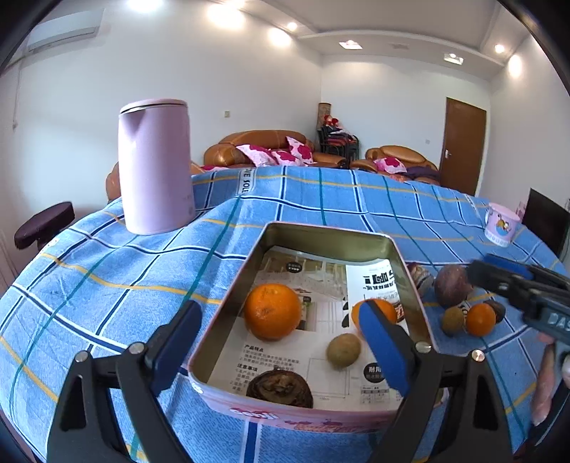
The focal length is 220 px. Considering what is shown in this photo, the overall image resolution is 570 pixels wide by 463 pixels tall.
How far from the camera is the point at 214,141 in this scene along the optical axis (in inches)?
96.02

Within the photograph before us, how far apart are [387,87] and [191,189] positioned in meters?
4.53

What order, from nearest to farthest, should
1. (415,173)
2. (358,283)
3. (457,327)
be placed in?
(457,327) < (358,283) < (415,173)

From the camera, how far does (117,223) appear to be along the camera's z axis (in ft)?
1.02

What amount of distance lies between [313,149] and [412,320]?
3893mm

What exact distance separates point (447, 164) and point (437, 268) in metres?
4.29

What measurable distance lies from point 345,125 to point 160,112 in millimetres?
4475

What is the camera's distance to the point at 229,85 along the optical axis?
2.27 metres

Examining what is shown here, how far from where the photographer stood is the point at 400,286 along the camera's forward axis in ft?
0.62

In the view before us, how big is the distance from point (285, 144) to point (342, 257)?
309.5 cm

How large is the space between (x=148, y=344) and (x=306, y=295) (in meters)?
0.17

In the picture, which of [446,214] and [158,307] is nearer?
[158,307]

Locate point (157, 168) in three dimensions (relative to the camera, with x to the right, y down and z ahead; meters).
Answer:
(-0.191, -0.098, 0.278)

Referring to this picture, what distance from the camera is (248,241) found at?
295 mm

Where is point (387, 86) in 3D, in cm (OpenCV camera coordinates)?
(200.8, -286.2, 320.9)

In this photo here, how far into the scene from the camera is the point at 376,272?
236 mm

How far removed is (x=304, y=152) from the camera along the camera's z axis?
10.057ft

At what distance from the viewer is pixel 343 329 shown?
17.2 cm

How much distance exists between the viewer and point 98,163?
1.37 metres

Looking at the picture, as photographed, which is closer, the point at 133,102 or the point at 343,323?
the point at 343,323

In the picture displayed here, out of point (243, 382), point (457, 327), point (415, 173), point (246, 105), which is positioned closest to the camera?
point (243, 382)

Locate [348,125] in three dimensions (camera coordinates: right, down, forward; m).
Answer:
(1.297, -2.177, 3.947)

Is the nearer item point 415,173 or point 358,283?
point 358,283
